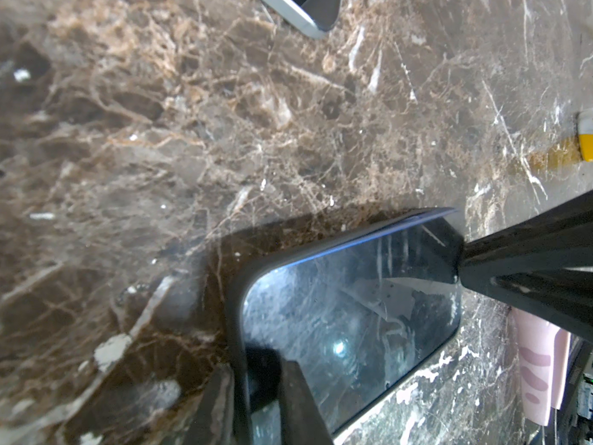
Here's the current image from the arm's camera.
[request] Hey, is the hand aimed at the matt black phone case @ (234, 314) to within about 4.5cm? Yes or no?
[reply] Yes
